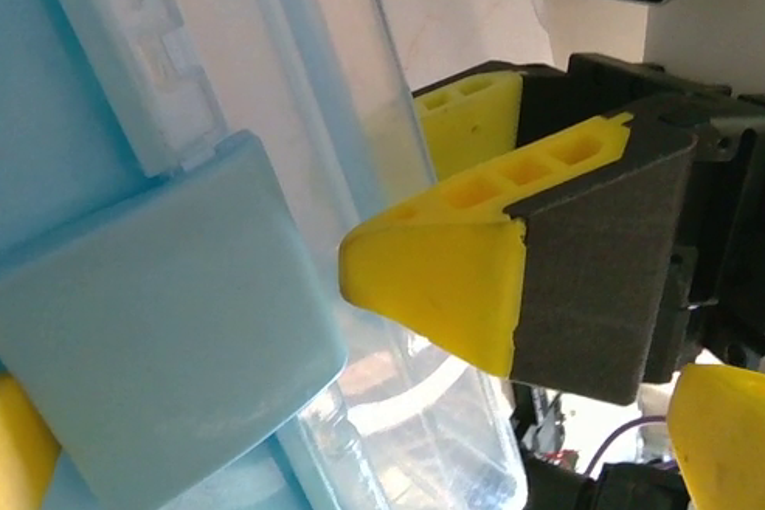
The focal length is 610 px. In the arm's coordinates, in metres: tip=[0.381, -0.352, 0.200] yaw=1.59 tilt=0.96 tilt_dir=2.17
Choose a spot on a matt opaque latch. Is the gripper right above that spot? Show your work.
Matt opaque latch: pixel (151, 327)
Where the gripper would land: (268, 370)
Error right in the image ≈ -0.019 m
Error up in the image ≈ 0.010 m
Image right, in the arm's axes = (cos(yaw), sin(yaw)) = (cos(1.59), sin(1.59)) = (-0.019, 1.000)
Image up, in the arm's axes = (-sin(yaw), cos(yaw)) = (-1.000, -0.019)
Move = error right × image right + error up × image up = -0.019 × (-0.019, 1.000) + 0.010 × (-1.000, -0.019) = (-0.010, -0.019) m
New position = tip + move = (0.381, -0.352) + (-0.010, -0.019) = (0.371, -0.371) m
Length of the move = √((-0.010)² + (-0.019)²) = 0.021 m
Lined up (within 0.02 m)? 0.021 ≥ 0.02, so no
